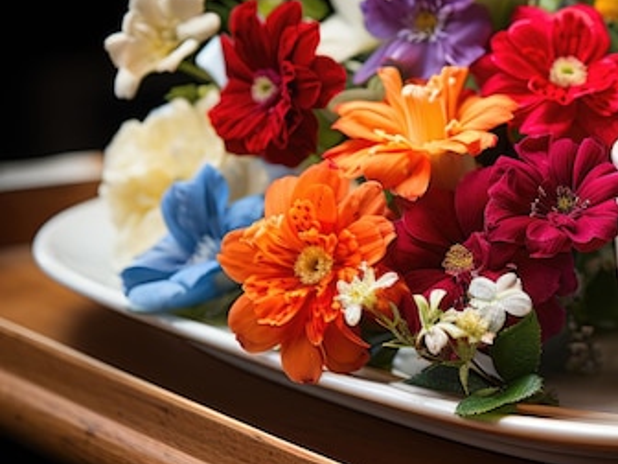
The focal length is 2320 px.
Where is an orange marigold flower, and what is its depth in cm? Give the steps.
Location: (306, 269)
Edge pixels: (284, 371), (331, 164)
Span in pixels = √((331 - 284)² + (371 - 164)²) = 212 px
True span ≈ 6.0 cm
Depth = focal length × true span / span in pixels = 2320 × 6.0 / 212 = 65.7 cm
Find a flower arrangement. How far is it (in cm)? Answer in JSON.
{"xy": [475, 107], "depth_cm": 68.3}
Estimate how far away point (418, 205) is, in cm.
66.7
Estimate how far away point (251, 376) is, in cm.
72.2
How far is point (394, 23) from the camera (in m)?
0.73
